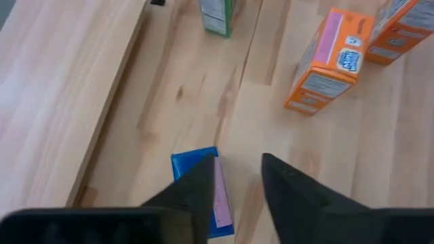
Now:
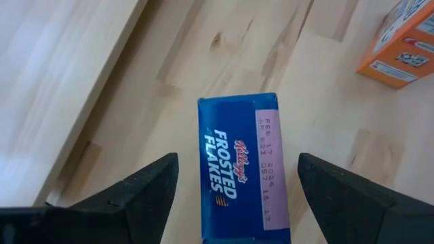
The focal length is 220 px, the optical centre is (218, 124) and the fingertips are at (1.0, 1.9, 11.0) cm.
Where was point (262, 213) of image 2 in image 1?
[215, 218]
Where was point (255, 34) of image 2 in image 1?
[209, 86]
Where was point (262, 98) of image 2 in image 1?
[209, 151]
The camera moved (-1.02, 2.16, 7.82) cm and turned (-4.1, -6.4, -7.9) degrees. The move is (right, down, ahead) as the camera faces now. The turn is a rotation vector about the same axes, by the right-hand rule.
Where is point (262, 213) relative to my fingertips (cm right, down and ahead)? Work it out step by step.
Same point in image 1: (215, 218)
Lens distortion: small
With the camera's turn undone = (215, 218) rotated by (4.1, 6.4, 7.9) degrees = (228, 200)
Shift in x = 228 − 262 = -34 px
Pixels from centre = 228 − 218 = 10 px
Depth = (focal length × move right − pixels from centre × move ahead) ÷ shift = (220 × (-1.02) − 10 × 7.82) ÷ (-34) = (-224.4 − 78.2) ÷ (-34) = -302.6 ÷ (-34) = 8.9 cm
Right of the camera = (x − centre x) × depth ÷ focal length = (262 − 218) × 8.9 ÷ 220 = 1.8 cm
Down from the camera = (y − centre y) × depth ÷ focal length = (213 − 124) × 8.9 ÷ 220 = 3.6 cm
Offset = (right, down, depth) − fingertips = (1.8, 3.6, 8.9) − (1.0, 1.9, 11.0) = (0.8, 1.7, -2.1) cm
Is that point where the fingertips would close? maybe
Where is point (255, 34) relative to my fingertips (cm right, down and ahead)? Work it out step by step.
Same point in image 1: (209, 86)
Lens distortion: small
With the camera's turn undone = (209, 86) rotated by (4.1, 6.4, 7.9) degrees = (240, 70)
Shift in y = 70 − 34 = 36 px
Pixels from centre = 70 − 124 = -54 px
Depth = (focal length × move down − pixels from centre × move ahead) ÷ shift = (220 × 2.16 − (-54) × 7.82) ÷ 36 = (475.2 − (-422.28)) ÷ 36 = 897.48 ÷ 36 = 24.9 cm
Right of the camera = (x − centre x) × depth ÷ focal length = (255 − 218) × 24.9 ÷ 220 = 4.2 cm
Down from the camera = (y − centre y) × depth ÷ focal length = (34 − 124) × 24.9 ÷ 220 = -10.2 cm
Offset = (right, down, depth) − fingertips = (4.2, -10.2, 24.9) − (1.0, 1.9, 11.0) = (3.2, -12.1, 13.9) cm
Is that point where the fingertips would close? no
